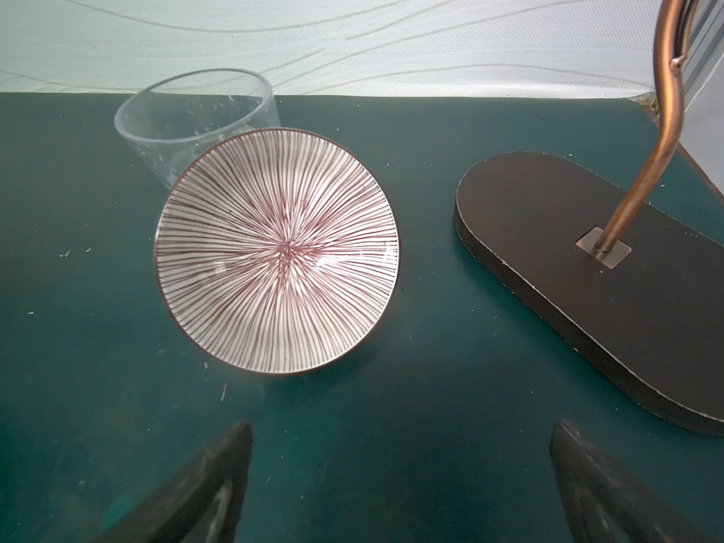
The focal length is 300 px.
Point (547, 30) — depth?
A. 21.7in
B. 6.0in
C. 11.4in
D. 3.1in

C. 11.4in

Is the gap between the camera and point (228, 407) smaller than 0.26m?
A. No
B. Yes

B. Yes

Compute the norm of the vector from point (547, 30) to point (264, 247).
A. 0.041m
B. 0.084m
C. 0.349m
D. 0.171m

C. 0.349m

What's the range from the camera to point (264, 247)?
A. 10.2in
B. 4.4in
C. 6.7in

C. 6.7in

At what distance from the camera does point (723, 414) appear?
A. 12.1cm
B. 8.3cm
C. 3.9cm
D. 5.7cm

A. 12.1cm

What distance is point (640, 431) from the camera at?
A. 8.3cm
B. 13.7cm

B. 13.7cm

